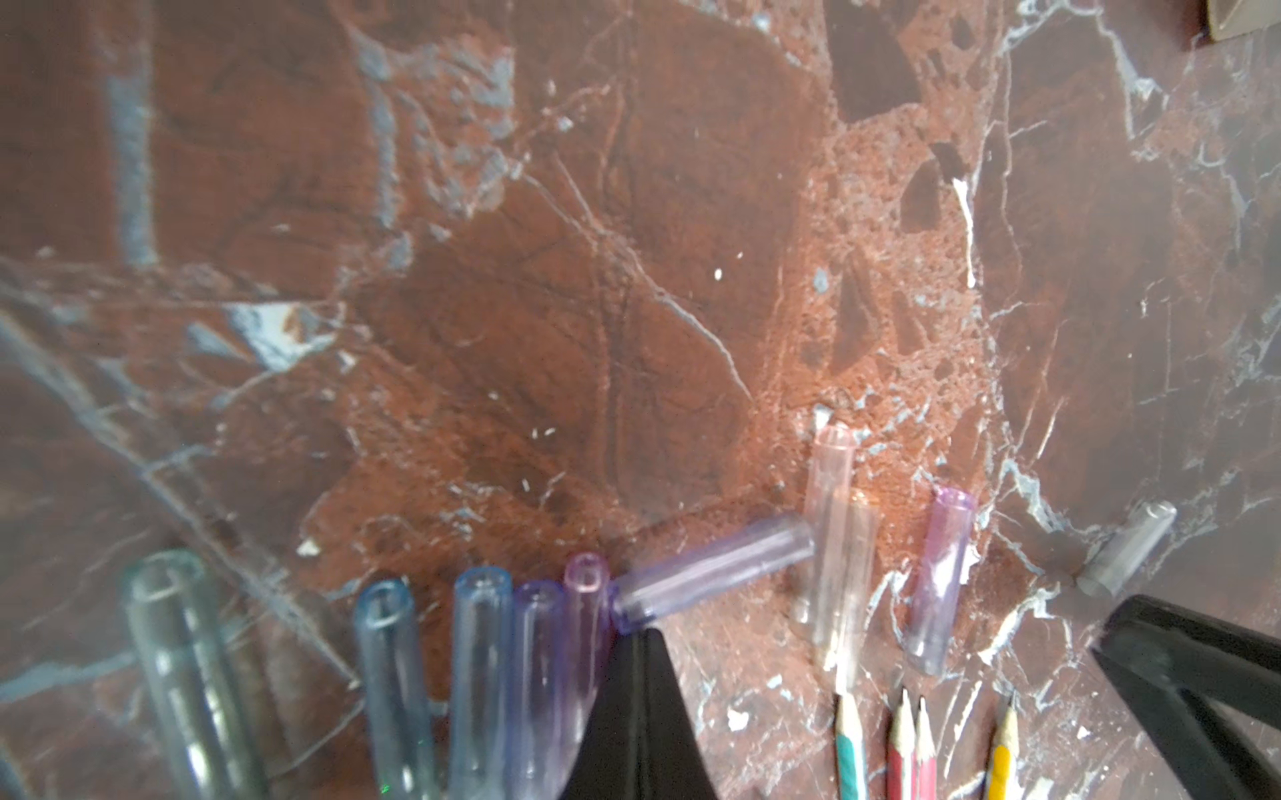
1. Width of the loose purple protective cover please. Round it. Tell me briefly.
Roughly 0.01 metres.
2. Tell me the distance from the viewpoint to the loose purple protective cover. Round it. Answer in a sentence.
It's 0.10 metres away.
